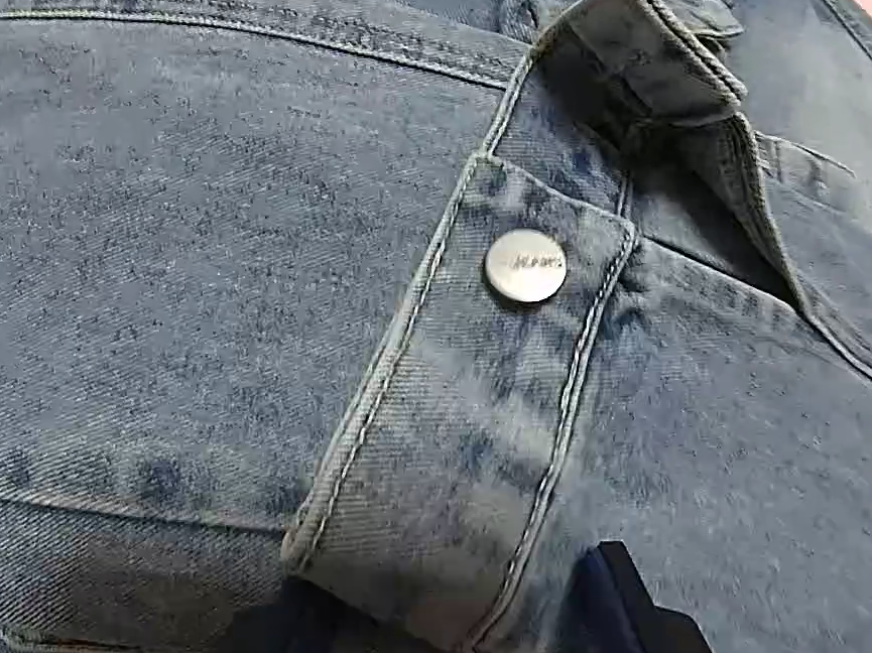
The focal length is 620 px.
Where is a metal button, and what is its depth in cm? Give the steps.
Position in the image: (522, 262)
Endpoints: (484, 266), (566, 266)
Size in the image = 566 − 484 = 82 px
Physical size ≈ 1.9 cm
Depth = focal length × physical size / size in the image = 620 × 1.9 / 82 = 14.4 cm
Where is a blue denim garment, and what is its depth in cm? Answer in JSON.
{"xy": [103, 312], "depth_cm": 11.6}
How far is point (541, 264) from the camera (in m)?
0.136
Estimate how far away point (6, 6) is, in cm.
12.4
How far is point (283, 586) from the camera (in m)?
0.113
